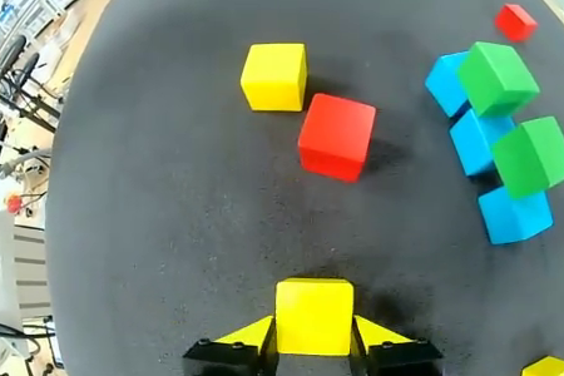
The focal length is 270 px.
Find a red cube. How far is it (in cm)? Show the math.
Position in the image: (337, 125)
Edge pixels: (302, 128), (368, 146)
Apparent size = sqrt((368 - 302)^2 + (146 - 128)^2) = 68 px
True size: about 3.0 cm
Distance from the camera = focal length * true size / apparent size = 270 * 3.0 / 68 = 11.9 cm
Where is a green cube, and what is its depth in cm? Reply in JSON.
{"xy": [533, 158], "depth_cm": 8.3}
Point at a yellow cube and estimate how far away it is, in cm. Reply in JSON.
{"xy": [273, 73], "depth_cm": 11.7}
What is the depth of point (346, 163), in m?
0.12
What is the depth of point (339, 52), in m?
0.15
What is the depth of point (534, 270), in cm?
13.1
